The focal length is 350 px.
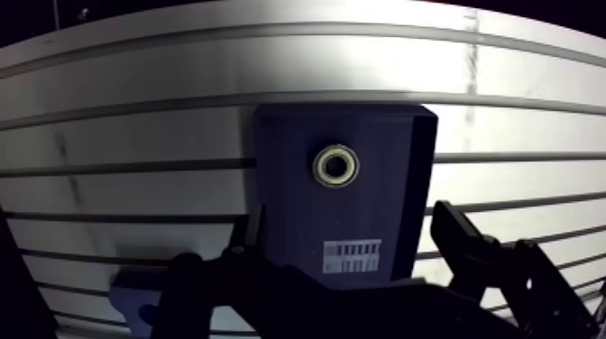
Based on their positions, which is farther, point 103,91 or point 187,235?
point 187,235

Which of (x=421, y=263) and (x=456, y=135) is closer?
(x=456, y=135)

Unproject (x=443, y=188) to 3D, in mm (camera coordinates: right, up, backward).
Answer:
(131, -14, -276)

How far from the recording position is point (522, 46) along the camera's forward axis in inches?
9.00

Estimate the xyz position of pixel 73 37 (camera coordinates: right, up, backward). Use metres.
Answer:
(-0.173, 0.108, -0.222)

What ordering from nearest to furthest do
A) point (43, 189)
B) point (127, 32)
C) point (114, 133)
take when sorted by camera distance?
point (127, 32) → point (114, 133) → point (43, 189)

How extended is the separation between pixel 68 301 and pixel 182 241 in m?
0.20

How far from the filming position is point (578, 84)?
23.3cm

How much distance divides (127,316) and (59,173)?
0.521 feet

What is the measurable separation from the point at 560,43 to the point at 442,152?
6.15 inches

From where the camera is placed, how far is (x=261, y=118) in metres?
0.25

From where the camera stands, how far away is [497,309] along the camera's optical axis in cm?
34.8

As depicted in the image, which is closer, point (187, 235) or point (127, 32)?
point (127, 32)

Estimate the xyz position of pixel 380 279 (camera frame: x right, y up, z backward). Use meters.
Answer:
(0.085, -0.100, -0.307)

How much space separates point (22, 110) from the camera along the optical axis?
24.3 cm

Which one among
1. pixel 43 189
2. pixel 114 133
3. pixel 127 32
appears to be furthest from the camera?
pixel 43 189

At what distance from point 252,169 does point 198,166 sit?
44mm

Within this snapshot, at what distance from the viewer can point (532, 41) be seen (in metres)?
0.22

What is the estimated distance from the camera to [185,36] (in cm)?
23.0

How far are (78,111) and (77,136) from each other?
2.2 cm

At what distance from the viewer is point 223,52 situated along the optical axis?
0.760 ft

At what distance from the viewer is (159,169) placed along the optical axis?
271mm

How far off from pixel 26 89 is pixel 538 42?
0.45 meters
